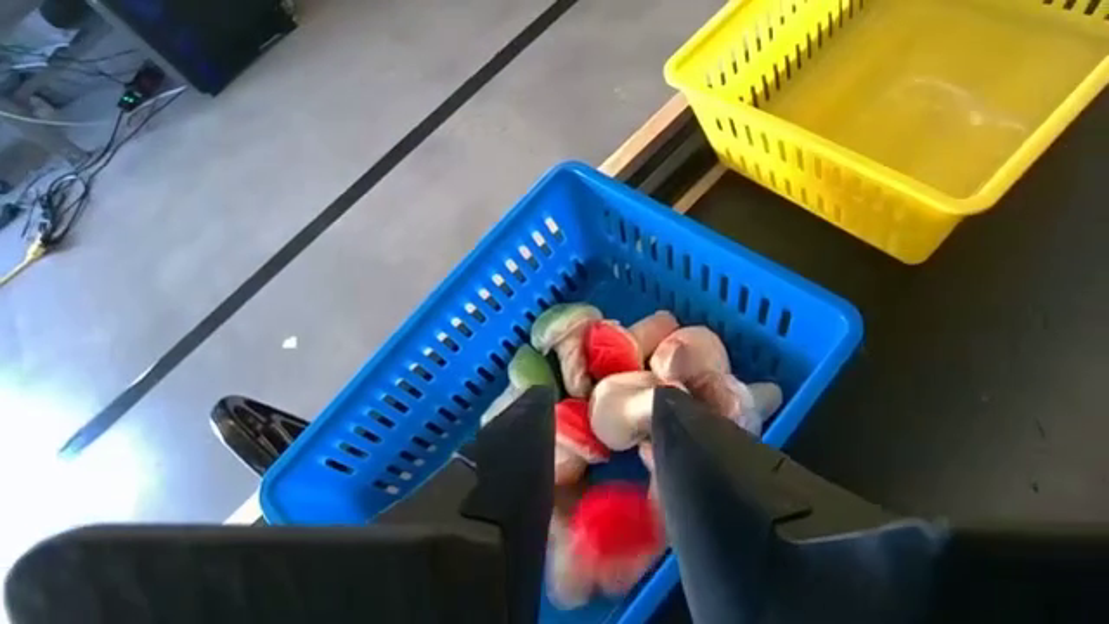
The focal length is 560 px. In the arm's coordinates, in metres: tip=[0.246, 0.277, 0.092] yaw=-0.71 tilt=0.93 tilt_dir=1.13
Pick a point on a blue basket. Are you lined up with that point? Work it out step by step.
Blue basket: pixel (418, 375)
Going straight down, the gripper lands at: (685, 508)
Offset right in the image ≈ -0.082 m
Offset up in the image ≈ 0.044 m
Image right, in the arm's axes = (cos(yaw), sin(yaw)) = (cos(-0.71), sin(-0.71)) = (0.758, -0.652)
Image up, in the arm's axes = (-sin(yaw), cos(yaw)) = (0.652, 0.758)
Move = offset right × image right + offset up × image up = -0.082 × (0.758, -0.652) + 0.044 × (0.652, 0.758) = (-0.033, 0.087) m
New position = tip + move = (0.246, 0.277) + (-0.033, 0.087) = (0.213, 0.364) m
Length of the move = √((-0.033)² + 0.087²) = 0.093 m
Lined up (within 0.02 m)? 0.093 ≥ 0.02, so no
